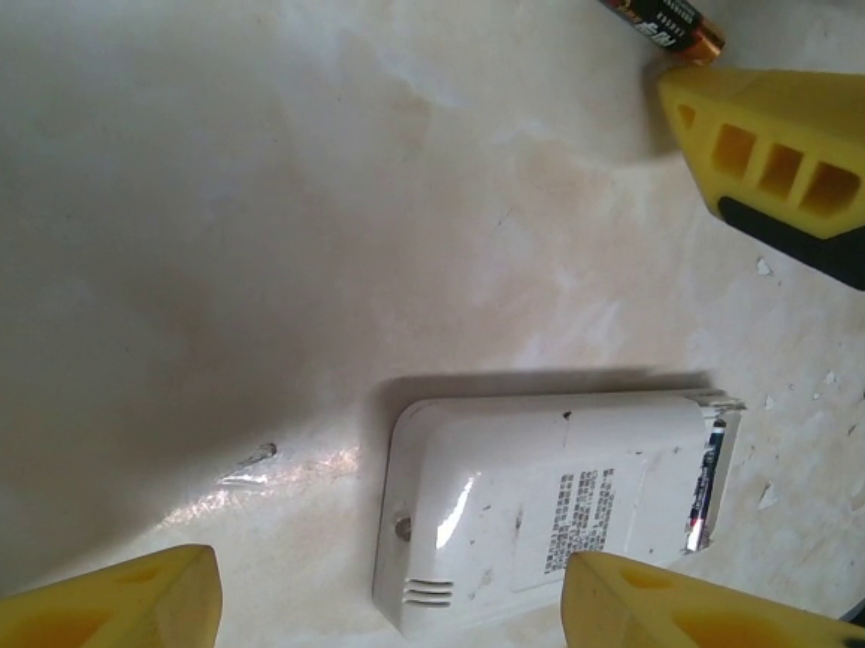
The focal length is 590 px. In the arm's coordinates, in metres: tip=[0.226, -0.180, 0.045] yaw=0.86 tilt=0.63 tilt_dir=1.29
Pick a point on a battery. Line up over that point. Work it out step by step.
Battery: at (674, 26)
Where the gripper would land: (303, 501)
Gap right in the picture ~ 0.095 m
Gap up in the picture ~ 0.104 m
Picture right, in the arm's axes = (cos(yaw), sin(yaw)) = (cos(0.86), sin(0.86)) = (0.652, 0.758)
Picture up, in the arm's axes = (-sin(yaw), cos(yaw)) = (-0.758, 0.652)
Move = gap right * picture right + gap up * picture up = 0.095 * (0.652, 0.758) + 0.104 * (-0.758, 0.652) = (-0.017, 0.140) m
New position = tip + move = (0.226, -0.180) + (-0.017, 0.140) = (0.209, -0.040) m
Length of the move = sqrt((-0.017)**2 + 0.140**2) = 0.141 m
Lined up before moving (within 0.02 m)? 0.141 >= 0.02, so no
